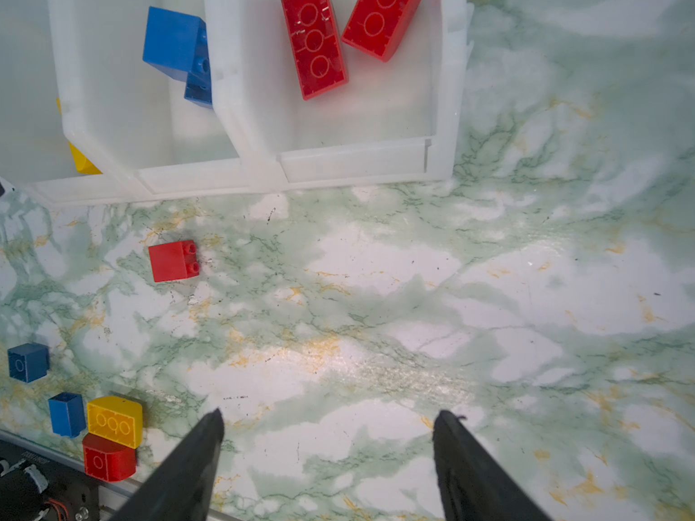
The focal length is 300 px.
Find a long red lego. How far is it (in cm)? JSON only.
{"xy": [173, 264], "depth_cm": 27.0}
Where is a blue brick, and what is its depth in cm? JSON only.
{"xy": [28, 356], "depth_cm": 34.1}
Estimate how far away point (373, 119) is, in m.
0.218
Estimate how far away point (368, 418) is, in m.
0.245
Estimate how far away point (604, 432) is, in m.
0.198
